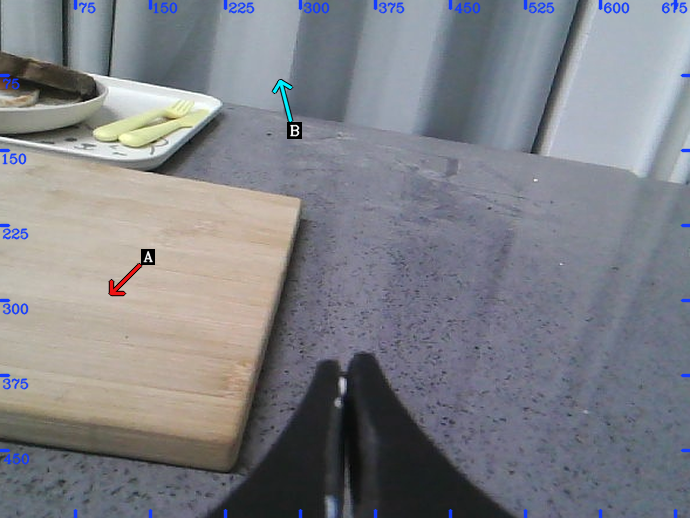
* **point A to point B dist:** 524 mm
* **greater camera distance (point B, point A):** point B
